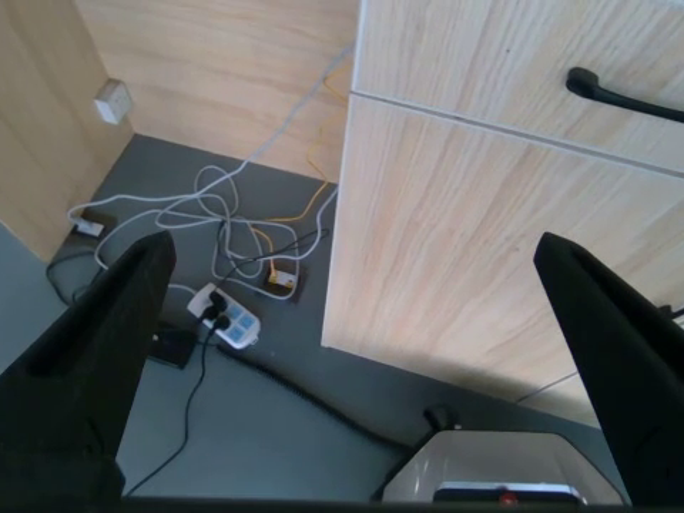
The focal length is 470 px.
What's the spatial distance between the spot at pixel column 80, row 57 and the spot at pixel column 610, row 217? Report lengths in millimetres. 1056 mm
distance from camera to the spot at pixel column 80, row 57? Report lengths in millimetres. 1004 mm
depth of the spot at pixel column 163, row 53
Report lengths in millimetres. 1001 mm
What's the depth of the spot at pixel column 147, row 227 in this frame? Report lengths in millimetres. 1147 mm
From this vantage point, how far off is the spot at pixel column 59, row 23? Report lengths in millimetres. 930 mm
in the picture how much farther away the spot at pixel column 61, row 138 is than the spot at pixel column 610, row 217
Report lengths in millimetres. 546 mm
